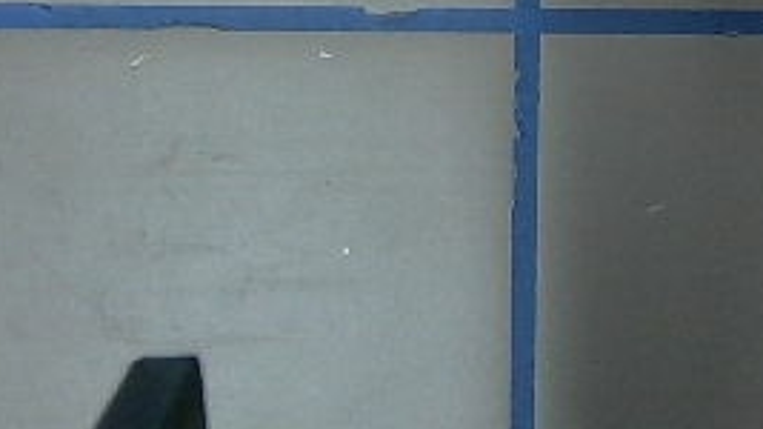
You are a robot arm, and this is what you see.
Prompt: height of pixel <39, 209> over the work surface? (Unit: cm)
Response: 0cm

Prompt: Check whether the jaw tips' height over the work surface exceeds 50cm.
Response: no

